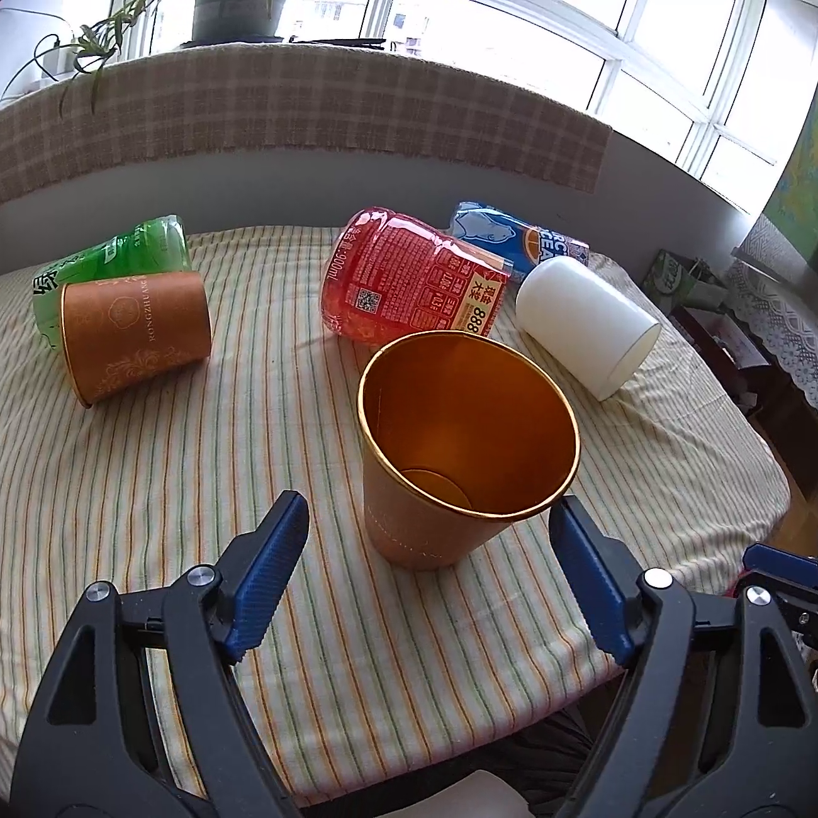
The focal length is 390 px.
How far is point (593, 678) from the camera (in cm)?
13.4
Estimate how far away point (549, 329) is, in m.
0.26
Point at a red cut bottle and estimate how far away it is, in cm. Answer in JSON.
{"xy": [411, 283], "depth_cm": 19.2}
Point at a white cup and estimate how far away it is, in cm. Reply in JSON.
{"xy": [586, 324], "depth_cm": 23.7}
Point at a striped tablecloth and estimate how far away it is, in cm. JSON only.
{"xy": [109, 503], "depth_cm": 13.5}
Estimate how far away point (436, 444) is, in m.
0.17
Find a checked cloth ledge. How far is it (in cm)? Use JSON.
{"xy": [273, 119], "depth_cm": 32.0}
